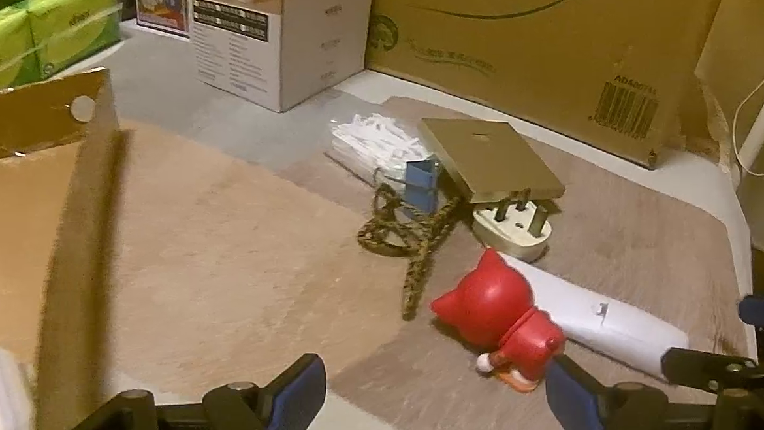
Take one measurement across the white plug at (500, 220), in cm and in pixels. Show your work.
Physical size ≈ 5.3 cm
Edge pixels: (473, 211), (548, 238)
Size in the image = √((548 - 473)² + (238 - 211)²) = 80 px
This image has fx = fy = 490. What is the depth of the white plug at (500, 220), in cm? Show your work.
Depth = focal length × physical size / size in the image = 490 × 5.3 / 80 = 32.5 cm
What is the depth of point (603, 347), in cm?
27.4
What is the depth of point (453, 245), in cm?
32.4
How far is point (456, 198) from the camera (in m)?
0.326
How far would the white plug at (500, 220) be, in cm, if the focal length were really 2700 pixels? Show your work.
Depth = focal length × physical size / size in the image = 2700 × 5.3 / 80 = 178.9 cm
